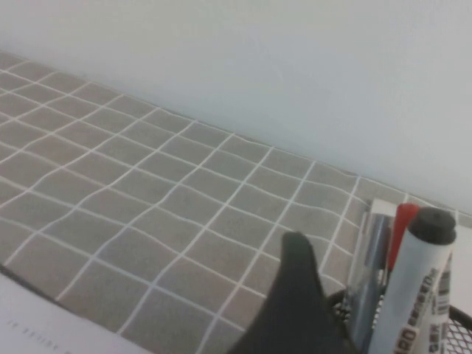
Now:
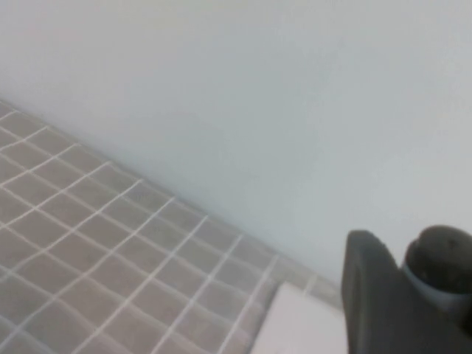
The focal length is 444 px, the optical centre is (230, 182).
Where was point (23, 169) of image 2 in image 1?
[73, 118]
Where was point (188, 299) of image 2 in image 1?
[271, 222]
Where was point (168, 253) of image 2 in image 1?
[239, 181]
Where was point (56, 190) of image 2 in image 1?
[111, 134]
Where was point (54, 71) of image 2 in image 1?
[90, 17]
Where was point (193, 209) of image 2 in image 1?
[257, 142]
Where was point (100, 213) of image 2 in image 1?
[159, 152]
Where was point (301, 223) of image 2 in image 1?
[383, 132]
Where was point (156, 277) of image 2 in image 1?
[231, 204]
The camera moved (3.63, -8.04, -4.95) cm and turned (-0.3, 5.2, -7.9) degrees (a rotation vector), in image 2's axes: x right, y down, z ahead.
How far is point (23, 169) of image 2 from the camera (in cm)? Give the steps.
Match in image 1: (73, 118)
Lens distortion: small
Corrected for the turn = (73, 118) rotated by (0.3, -5.2, 7.9) degrees = (37, 89)
Disparity in y = 89 - 169 = -80 px
Pixels from centre = 89 - 182 = -93 px
Depth = (focal length * move down - pixels from centre * move ahead) / disparity = (444 * (-8.04) - (-93) * (-4.95)) / (-80) = (-3569.76 - 460.35) / (-80) = -4030.11 / (-80) = 50.4 cm
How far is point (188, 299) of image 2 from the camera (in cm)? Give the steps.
Match in image 1: (271, 222)
Lens distortion: small
Corrected for the turn = (271, 222) rotated by (0.3, -5.2, 7.9) degrees = (225, 222)
Disparity in y = 222 - 299 = -77 px
Pixels from centre = 222 - 182 = 40 px
Depth = (focal length * move down - pixels from centre * move ahead) / disparity = (444 * (-8.04) - 40 * (-4.95)) / (-77) = (-3569.76 - (-198)) / (-77) = -3371.76 / (-77) = 43.8 cm
